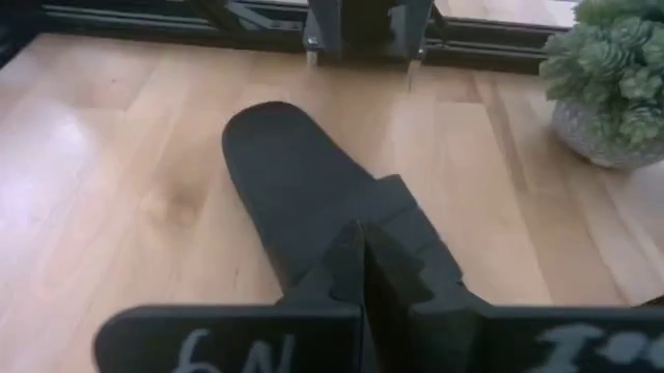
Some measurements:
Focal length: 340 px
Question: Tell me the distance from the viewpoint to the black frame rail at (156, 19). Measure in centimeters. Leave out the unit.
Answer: 35.3

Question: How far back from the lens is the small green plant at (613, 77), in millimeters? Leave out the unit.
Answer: 211

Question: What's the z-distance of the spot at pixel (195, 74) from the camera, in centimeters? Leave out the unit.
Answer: 33.1

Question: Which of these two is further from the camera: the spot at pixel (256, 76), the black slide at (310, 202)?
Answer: spot at pixel (256, 76)

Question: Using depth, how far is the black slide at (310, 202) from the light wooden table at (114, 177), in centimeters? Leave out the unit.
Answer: 15.8

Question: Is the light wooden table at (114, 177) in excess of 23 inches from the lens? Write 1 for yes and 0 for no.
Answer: 0

